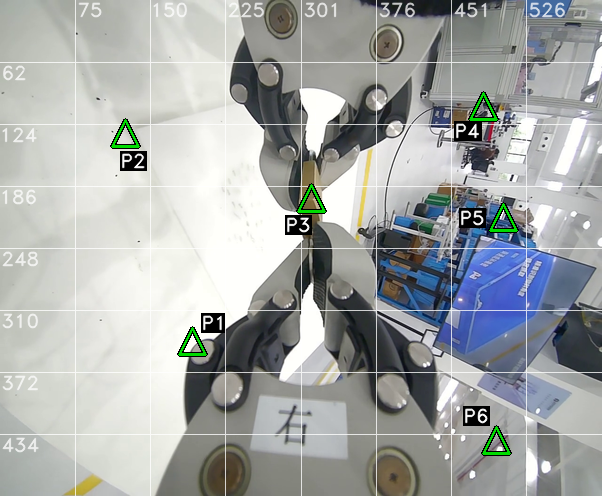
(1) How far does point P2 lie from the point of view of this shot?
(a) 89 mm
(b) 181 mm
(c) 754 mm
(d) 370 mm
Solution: b
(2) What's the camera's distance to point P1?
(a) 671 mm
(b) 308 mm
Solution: b
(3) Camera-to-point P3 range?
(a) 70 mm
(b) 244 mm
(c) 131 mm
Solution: c
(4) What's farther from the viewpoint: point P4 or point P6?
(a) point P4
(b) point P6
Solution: b
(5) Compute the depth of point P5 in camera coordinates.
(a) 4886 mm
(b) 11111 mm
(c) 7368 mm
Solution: a
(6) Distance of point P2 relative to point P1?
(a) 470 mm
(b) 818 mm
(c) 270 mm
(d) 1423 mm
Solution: c
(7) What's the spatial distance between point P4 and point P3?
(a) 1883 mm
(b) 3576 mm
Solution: b
